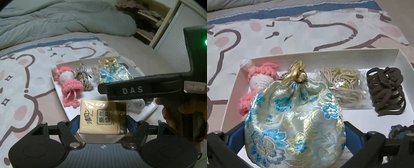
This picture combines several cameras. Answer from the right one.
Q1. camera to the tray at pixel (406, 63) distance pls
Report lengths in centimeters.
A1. approx. 29.4 centimeters

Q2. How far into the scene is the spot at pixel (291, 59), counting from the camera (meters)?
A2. approx. 0.320 meters

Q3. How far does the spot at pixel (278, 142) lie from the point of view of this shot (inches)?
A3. approx. 4.2 inches

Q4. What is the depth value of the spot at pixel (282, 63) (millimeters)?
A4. approx. 322 millimeters

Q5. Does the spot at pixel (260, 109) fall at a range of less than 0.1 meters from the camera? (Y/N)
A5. N

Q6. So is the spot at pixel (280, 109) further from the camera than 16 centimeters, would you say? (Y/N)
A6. N

